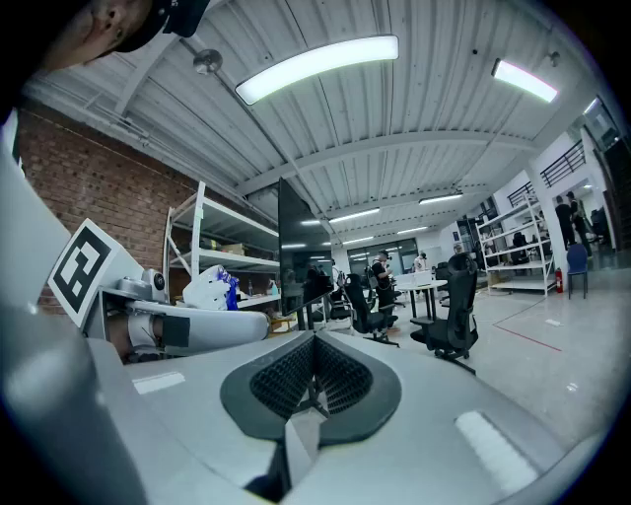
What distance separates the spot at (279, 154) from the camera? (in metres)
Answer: approx. 1.86 meters
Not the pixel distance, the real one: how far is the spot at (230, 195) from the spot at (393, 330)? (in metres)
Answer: approx. 3.62 meters
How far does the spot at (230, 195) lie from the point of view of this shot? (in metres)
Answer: approx. 1.90 meters
